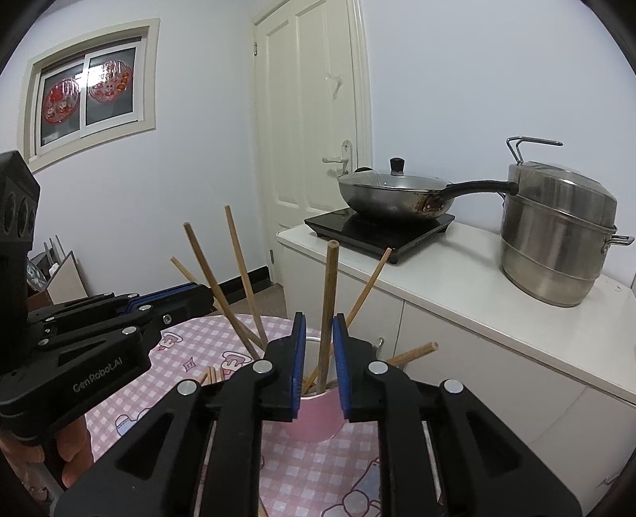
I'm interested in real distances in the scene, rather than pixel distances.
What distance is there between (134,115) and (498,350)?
188.6cm

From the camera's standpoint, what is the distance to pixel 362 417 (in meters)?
0.065

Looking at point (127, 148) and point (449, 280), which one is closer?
point (449, 280)

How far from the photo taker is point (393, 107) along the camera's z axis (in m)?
0.747

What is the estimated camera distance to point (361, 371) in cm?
7.9

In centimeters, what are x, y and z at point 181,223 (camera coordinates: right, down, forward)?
(-87.8, -22.3, 140.5)

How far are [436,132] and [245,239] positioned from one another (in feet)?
4.732

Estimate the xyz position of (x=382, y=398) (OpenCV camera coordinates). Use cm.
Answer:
(2.0, 4.3, 6.5)

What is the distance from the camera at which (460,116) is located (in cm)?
58.1

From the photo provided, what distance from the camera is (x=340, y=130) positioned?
968mm

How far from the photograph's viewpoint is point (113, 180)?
1.027 metres

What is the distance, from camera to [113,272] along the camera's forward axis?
1.163 m

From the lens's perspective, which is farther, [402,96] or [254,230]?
[254,230]

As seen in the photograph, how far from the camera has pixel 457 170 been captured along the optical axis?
0.665 m

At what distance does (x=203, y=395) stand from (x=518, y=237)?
0.502 metres

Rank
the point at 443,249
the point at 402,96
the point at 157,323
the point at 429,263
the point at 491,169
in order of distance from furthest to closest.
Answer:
the point at 402,96 → the point at 491,169 → the point at 443,249 → the point at 429,263 → the point at 157,323

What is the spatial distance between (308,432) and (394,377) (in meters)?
0.207
